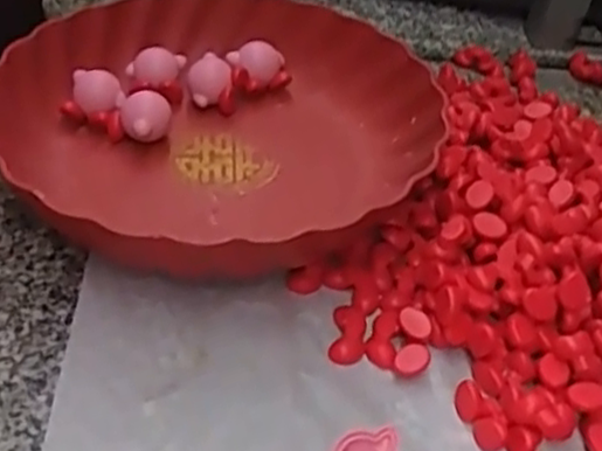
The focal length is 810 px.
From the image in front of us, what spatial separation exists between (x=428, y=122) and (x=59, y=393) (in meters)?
0.241

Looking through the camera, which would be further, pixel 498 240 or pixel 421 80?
pixel 421 80

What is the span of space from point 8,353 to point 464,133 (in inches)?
11.17

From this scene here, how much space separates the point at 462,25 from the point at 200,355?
366mm

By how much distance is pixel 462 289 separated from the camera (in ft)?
1.259

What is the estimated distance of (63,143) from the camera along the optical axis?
1.505ft

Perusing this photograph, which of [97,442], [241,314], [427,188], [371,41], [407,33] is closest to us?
[97,442]

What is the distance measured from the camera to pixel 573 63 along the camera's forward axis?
58.7cm

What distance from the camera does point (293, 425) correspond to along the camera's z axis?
0.352 meters

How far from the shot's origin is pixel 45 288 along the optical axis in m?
0.392

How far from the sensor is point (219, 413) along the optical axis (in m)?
0.354

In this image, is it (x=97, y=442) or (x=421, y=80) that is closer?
(x=97, y=442)

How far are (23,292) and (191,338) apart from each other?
86 mm

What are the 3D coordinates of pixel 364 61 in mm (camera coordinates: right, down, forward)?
(39, -103, 505)

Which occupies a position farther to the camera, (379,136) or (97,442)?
(379,136)

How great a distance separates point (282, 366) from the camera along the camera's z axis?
374 millimetres

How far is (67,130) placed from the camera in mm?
467

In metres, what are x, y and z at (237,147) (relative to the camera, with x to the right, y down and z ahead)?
(-0.037, -0.046, 0.477)

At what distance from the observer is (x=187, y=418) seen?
35.2 cm

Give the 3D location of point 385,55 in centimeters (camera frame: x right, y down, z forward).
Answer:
(5.2, -10.5, 49.7)

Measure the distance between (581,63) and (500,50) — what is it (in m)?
0.057

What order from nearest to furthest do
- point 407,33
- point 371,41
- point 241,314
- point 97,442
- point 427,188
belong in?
point 97,442, point 241,314, point 427,188, point 371,41, point 407,33

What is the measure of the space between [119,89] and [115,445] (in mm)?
217
